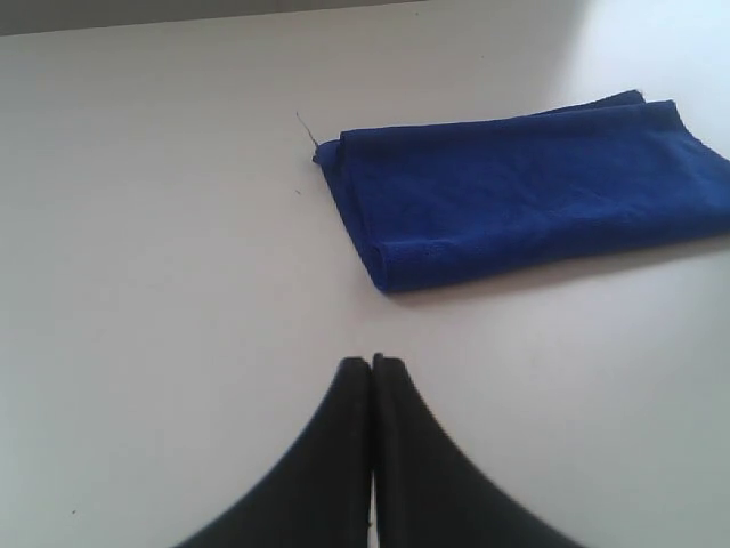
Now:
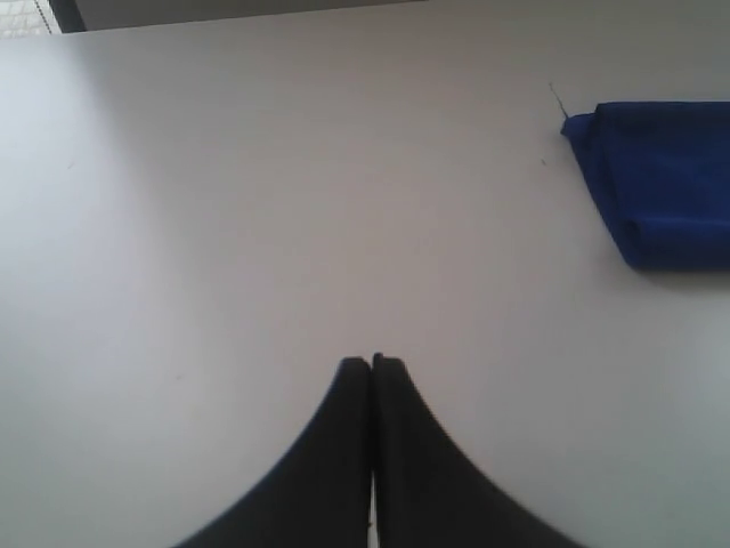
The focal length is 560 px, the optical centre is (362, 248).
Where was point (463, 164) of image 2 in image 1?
[217, 201]
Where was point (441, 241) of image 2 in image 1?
[195, 288]
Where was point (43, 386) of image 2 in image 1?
out of view
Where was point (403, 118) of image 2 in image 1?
[150, 153]
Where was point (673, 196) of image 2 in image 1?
[410, 218]
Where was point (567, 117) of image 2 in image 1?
[317, 144]
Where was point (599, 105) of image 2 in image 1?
[342, 133]
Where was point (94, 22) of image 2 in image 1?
out of view
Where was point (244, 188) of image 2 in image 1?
out of view
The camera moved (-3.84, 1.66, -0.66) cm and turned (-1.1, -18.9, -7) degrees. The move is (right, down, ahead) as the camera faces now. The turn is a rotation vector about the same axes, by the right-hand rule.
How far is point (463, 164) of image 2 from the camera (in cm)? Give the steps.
Same point in image 1: (217, 201)
Lens distortion: small
Without the rotation = (217, 201) rotated by (1.1, 18.9, 7) degrees = (412, 186)
Disparity in x = 412 − 463 = -51 px
Pixels from centre = 412 − 362 = 50 px
Depth = (focal length × move right − pixels from centre × move ahead) ÷ disparity = (560 × (-3.84) − 50 × (-0.66)) ÷ (-51) = (-2150.4 − (-33)) ÷ (-51) = -2117.4 ÷ (-51) = 41.5 cm
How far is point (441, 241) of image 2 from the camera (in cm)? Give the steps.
Same point in image 1: (195, 288)
Lens distortion: small
Without the rotation = (195, 288) rotated by (1.1, 18.9, 7) degrees = (381, 267)
Disparity in x = 381 − 441 = -60 px
Pixels from centre = 381 − 362 = 19 px
Depth = (focal length × move right − pixels from centre × move ahead) ÷ disparity = (560 × (-3.84) − 19 × (-0.66)) ÷ (-60) = (-2150.4 − (-12.54)) ÷ (-60) = -2137.86 ÷ (-60) = 35.6 cm
